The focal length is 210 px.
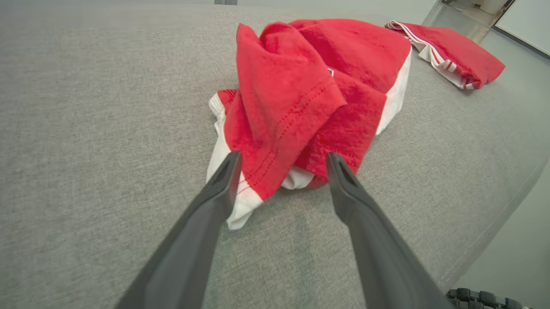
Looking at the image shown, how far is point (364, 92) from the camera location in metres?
0.123

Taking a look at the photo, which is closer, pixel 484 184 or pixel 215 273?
pixel 215 273

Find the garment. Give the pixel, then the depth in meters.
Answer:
(301,86), 0.113 meters

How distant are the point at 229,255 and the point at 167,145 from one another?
0.283 ft

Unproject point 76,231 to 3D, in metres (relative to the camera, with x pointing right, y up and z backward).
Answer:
(-0.108, -0.046, -0.108)

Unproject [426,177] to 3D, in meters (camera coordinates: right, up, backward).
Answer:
(0.141, -0.029, -0.192)

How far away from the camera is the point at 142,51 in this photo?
20.7 centimetres

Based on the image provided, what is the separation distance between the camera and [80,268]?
10.0 cm

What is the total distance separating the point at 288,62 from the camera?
0.121m

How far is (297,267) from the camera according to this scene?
0.127 metres

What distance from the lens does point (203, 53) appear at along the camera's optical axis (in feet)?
0.735

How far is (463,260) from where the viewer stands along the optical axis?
0.161 meters

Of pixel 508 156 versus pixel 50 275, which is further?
pixel 508 156

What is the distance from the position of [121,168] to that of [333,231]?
0.479 ft

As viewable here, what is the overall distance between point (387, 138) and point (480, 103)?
0.247 m

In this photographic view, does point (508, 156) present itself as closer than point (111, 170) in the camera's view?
No

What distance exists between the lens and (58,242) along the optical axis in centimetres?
10.3

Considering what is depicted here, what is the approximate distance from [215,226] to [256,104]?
0.072 meters
